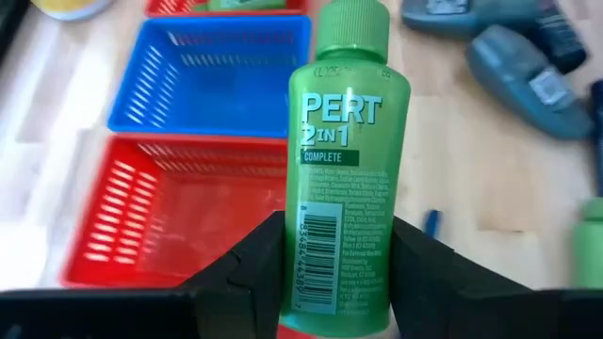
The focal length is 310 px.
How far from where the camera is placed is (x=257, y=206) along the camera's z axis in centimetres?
25.8

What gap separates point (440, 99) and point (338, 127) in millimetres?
232

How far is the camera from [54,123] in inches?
12.34

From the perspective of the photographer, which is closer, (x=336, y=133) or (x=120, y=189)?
(x=336, y=133)

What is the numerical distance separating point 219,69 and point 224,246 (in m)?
0.176

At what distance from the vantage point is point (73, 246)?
0.209 m

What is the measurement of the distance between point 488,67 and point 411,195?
0.122 meters

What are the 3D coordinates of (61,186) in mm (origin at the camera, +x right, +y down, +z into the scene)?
(-230, 14, 287)

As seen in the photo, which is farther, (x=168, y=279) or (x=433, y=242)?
(x=168, y=279)

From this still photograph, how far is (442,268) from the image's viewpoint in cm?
6.6

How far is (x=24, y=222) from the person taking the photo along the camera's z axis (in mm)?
278

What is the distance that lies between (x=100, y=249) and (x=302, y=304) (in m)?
0.209

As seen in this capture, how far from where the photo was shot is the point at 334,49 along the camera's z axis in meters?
0.086

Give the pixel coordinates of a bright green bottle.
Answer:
(348, 161)

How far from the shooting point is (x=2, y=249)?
0.271m

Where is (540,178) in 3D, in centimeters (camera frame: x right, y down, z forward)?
(18.9, 0.5, 24.2)

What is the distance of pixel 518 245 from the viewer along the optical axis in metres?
0.227
